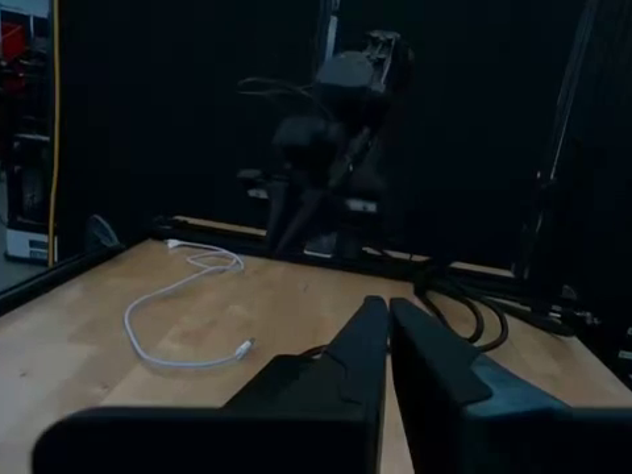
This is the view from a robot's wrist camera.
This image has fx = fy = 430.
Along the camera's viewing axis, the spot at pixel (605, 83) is 66.1 centimeters out.
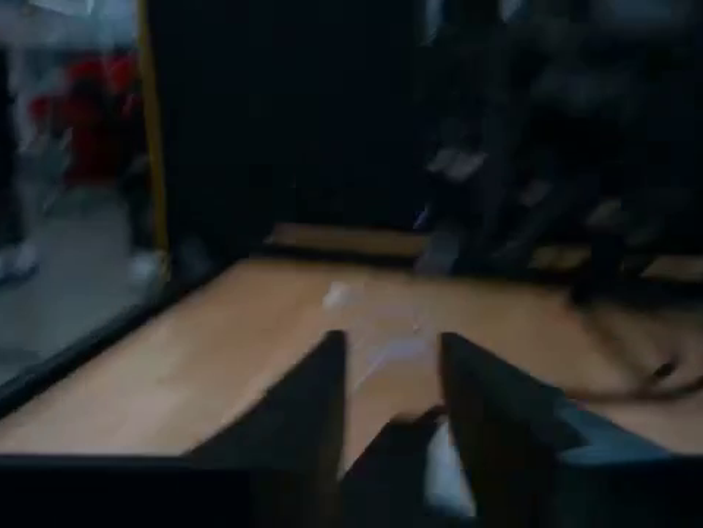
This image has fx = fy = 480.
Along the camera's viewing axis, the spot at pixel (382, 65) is 104.6 centimeters out.
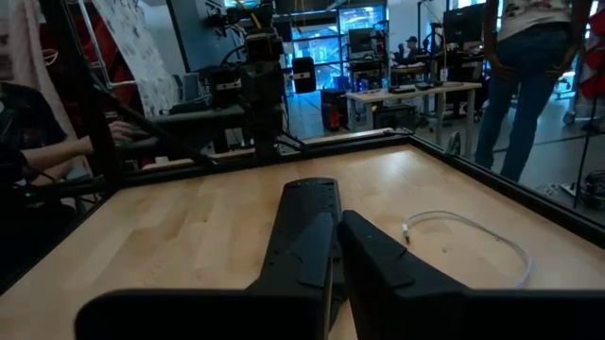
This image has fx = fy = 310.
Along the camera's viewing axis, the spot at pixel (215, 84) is 53.8 centimeters out.
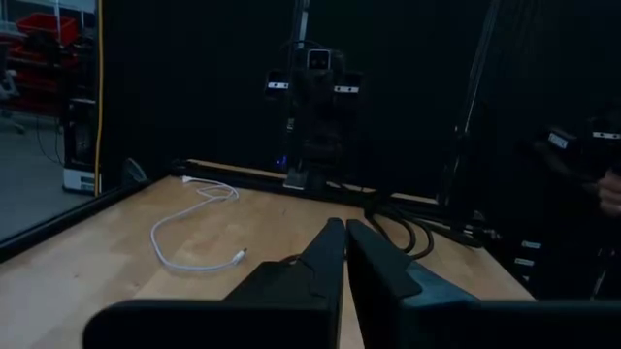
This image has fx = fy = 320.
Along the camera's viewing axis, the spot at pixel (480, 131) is 71.7 centimeters out.
